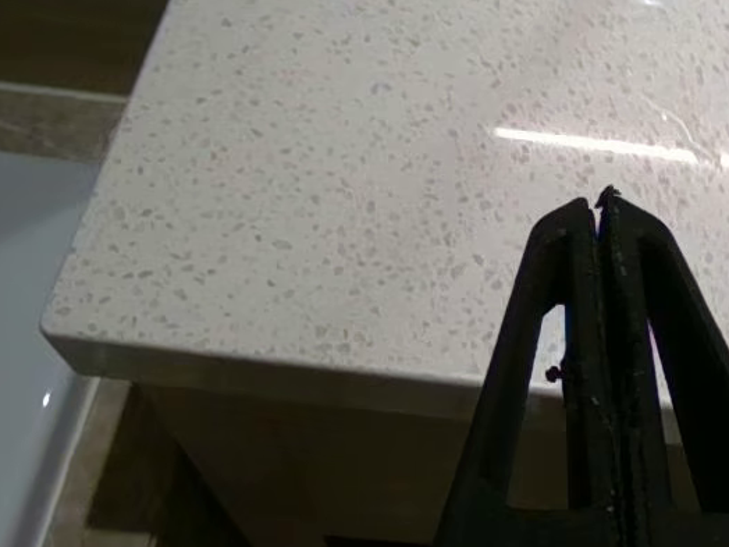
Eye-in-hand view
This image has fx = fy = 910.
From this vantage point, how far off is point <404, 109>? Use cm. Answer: Maybe 37.9 centimeters.
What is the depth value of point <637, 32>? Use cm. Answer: Maybe 39.5 centimeters.
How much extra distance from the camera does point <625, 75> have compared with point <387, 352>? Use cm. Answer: Close to 5.8 centimeters.
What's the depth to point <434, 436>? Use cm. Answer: 39.2 centimeters, roughly.
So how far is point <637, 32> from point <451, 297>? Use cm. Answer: Looks like 16.1 centimeters.
